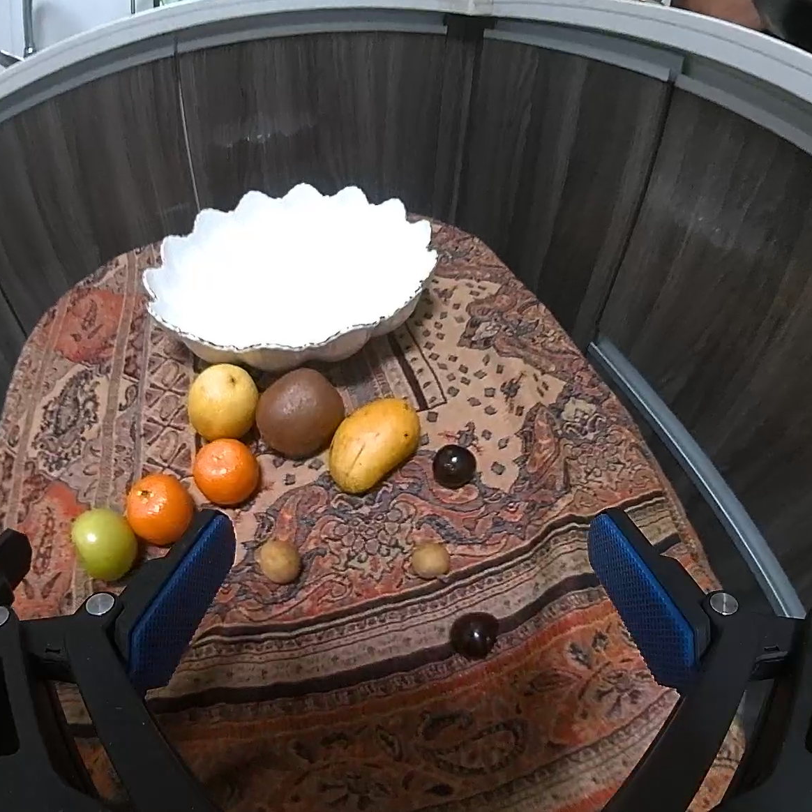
Query: To stop the small tan round fruit at x=278, y=558 from being pushed sideways into the dark round fruit at x=453, y=467, which side of the small tan round fruit at x=278, y=558 should a stopper go on, left or right, as the camera sees it?
Result: right
Query: Measuring horizontal pixel position from the image's left edge, is the small tan round fruit at x=278, y=558 nearer to that edge than the dark round fruit at x=453, y=467?
Result: yes
Query: Would the part of the white scalloped bowl at x=274, y=284 survive a crop that discards the right half of the image?
Result: yes
